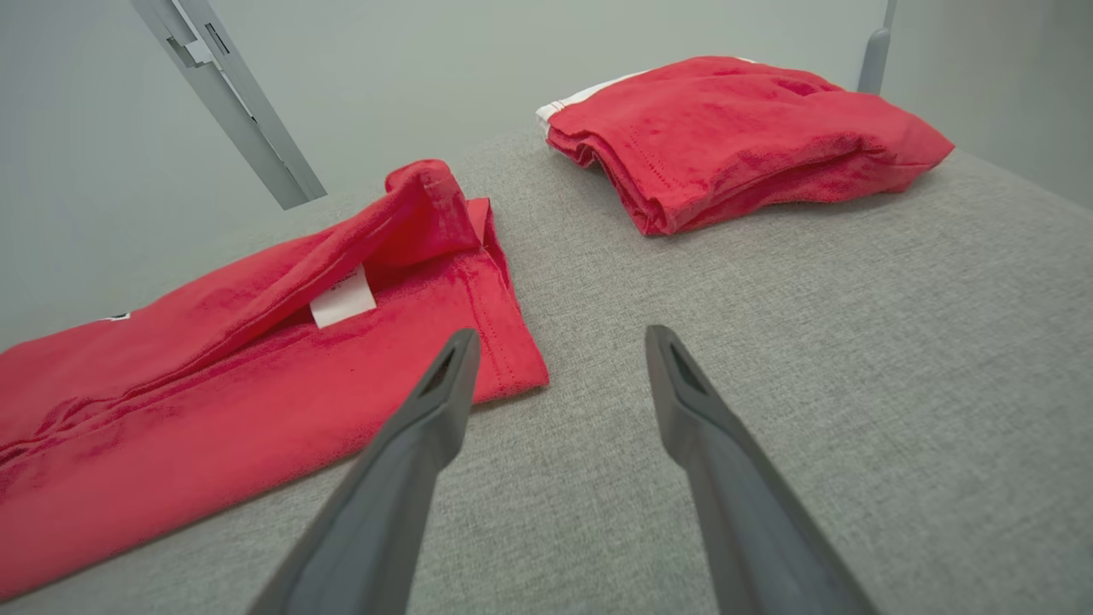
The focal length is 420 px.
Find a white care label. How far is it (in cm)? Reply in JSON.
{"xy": [347, 300], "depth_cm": 19.1}
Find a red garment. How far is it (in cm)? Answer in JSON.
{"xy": [176, 407], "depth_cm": 17.8}
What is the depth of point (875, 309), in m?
0.154
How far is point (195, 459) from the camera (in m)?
0.158
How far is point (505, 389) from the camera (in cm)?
15.2
